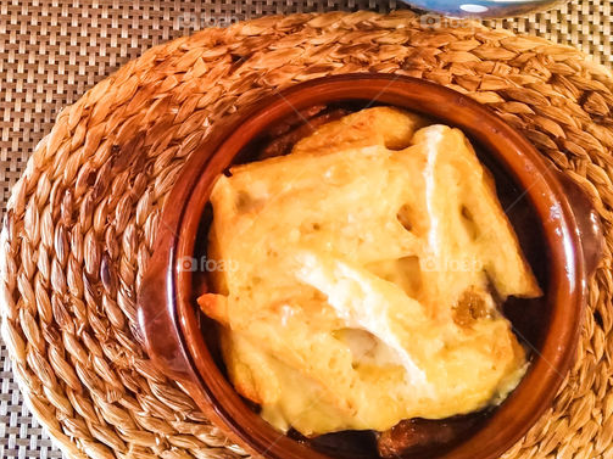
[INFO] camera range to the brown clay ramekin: 467 millimeters
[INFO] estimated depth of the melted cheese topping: 455 millimeters
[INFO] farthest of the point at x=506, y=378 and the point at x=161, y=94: the point at x=161, y=94
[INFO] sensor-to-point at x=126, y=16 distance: 568 millimeters
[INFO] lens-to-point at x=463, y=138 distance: 475 millimeters
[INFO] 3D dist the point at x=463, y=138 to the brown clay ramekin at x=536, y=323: 69 millimeters
